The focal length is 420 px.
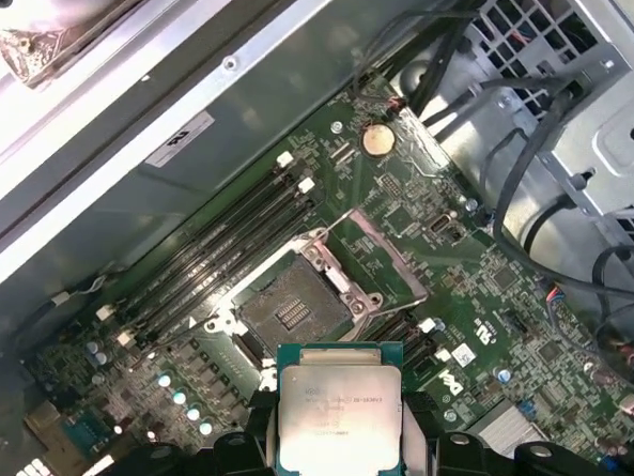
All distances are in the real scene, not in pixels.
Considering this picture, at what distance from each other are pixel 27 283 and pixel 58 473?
14.7cm

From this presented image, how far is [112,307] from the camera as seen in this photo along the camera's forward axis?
265 mm

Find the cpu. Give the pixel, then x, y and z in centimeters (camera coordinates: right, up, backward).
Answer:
[340,425], at (0.8, -6.3, -14.2)

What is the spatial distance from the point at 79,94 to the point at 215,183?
12.7 cm

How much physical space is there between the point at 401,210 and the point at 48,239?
20.4cm

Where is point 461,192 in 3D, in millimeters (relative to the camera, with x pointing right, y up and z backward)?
(95, 30, -278)

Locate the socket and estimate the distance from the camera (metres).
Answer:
[292,310], 0.276 metres

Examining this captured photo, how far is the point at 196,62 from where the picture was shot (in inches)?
4.95

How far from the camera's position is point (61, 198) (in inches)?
5.00

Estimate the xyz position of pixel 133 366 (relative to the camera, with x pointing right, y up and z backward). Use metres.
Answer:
(-0.123, -0.086, -0.279)

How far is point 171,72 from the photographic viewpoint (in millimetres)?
125

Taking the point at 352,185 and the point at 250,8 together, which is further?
the point at 352,185

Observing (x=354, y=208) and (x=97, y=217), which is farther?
(x=354, y=208)

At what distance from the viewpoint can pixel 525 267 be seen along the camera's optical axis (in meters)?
0.280

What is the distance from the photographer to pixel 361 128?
0.891ft

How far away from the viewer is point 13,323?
202 millimetres

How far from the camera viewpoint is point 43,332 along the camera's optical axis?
0.248m

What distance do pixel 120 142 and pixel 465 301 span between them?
9.08 inches

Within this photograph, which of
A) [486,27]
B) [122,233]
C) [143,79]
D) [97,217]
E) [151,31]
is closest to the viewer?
[143,79]
